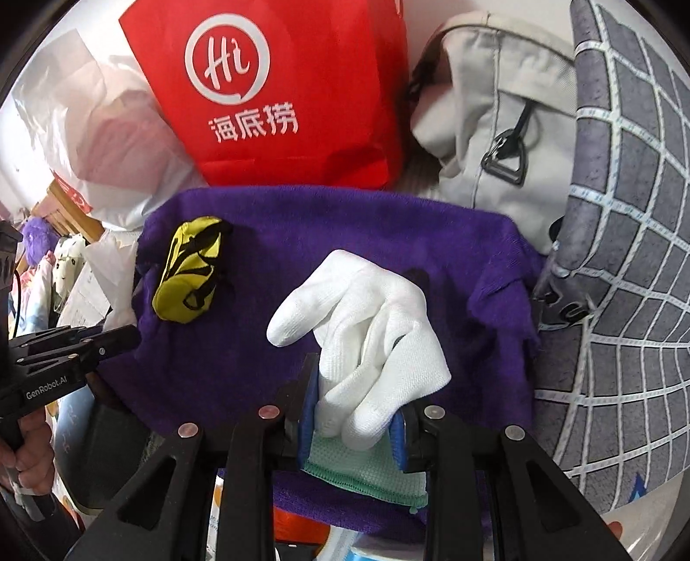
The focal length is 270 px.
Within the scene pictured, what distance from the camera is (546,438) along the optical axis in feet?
0.294

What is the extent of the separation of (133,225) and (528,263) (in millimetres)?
428

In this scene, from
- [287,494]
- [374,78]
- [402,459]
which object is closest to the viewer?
[402,459]

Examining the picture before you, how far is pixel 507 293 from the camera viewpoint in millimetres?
137

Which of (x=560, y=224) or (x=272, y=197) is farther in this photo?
(x=272, y=197)

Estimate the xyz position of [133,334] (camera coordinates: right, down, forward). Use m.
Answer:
(-0.160, 0.038, 0.153)

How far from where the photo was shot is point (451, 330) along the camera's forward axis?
6.06 inches

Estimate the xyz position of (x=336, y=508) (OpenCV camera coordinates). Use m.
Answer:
(-0.005, 0.106, 0.092)

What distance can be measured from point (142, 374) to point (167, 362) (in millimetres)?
31

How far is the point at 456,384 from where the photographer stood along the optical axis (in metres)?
0.136

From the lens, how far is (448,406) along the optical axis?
13.1 centimetres

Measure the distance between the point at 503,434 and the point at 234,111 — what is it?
0.869 feet

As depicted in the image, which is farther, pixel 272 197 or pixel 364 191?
pixel 272 197

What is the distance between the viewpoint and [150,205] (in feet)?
0.854

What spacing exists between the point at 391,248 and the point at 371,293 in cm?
9.5

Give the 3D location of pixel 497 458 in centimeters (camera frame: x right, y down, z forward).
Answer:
(4.3, 5.0, 5.5)

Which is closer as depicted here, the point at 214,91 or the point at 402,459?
the point at 402,459

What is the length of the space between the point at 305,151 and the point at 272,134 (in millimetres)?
33

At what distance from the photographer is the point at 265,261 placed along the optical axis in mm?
216

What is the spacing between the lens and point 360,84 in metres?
0.145

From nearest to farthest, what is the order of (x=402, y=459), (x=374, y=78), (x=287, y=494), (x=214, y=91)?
(x=402, y=459), (x=287, y=494), (x=374, y=78), (x=214, y=91)

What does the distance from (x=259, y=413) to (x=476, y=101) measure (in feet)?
0.702

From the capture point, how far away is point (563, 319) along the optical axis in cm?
11.2
